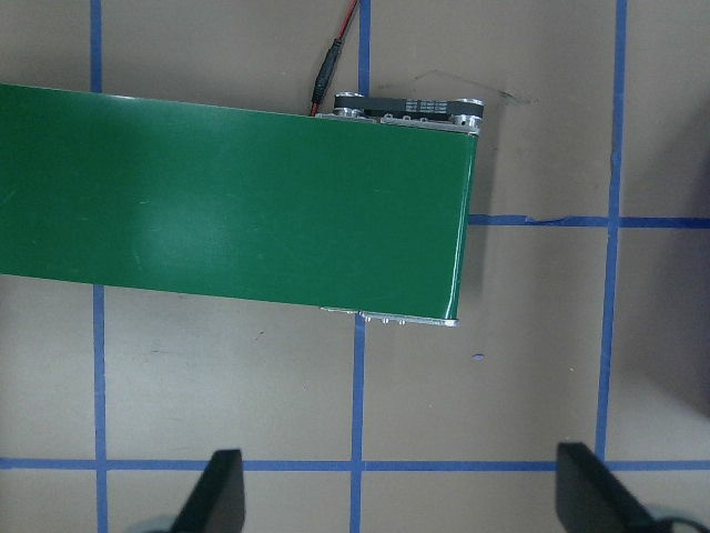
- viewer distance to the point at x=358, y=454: 19.5 in
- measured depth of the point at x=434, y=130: 16.1 in
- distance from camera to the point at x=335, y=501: 19.7 in
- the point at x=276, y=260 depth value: 16.3 in
